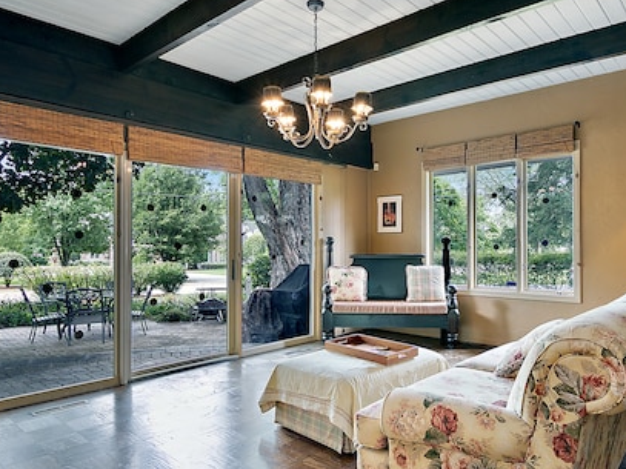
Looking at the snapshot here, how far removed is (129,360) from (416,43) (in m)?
3.53

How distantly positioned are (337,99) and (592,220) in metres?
3.01

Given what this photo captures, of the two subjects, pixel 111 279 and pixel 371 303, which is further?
pixel 371 303

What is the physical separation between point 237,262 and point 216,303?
48 cm

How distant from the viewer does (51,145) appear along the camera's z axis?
380 cm

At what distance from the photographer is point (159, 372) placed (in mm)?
4391

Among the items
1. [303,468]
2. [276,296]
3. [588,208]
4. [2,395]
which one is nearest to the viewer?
[303,468]

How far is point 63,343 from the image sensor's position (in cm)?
403

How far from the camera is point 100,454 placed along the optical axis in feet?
8.99

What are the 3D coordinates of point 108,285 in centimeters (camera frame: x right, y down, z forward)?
(-177, 45, 418)

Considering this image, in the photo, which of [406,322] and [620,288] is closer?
[620,288]

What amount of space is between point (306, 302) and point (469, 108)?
3.06 metres

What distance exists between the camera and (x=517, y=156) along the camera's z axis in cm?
492

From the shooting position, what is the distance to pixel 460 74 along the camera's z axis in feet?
14.4

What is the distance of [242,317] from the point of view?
502cm

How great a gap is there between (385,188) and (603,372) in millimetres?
5055

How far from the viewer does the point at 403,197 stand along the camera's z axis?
19.8ft

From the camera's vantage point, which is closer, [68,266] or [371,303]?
[68,266]

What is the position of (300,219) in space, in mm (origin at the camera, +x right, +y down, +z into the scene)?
(-136, -184, 5788)

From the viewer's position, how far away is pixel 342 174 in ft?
20.2

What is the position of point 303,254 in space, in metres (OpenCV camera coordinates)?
(-0.10, 0.26, 5.80)

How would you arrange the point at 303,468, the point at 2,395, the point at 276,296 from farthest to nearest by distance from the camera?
the point at 276,296 > the point at 2,395 > the point at 303,468

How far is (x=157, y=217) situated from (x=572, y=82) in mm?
4338
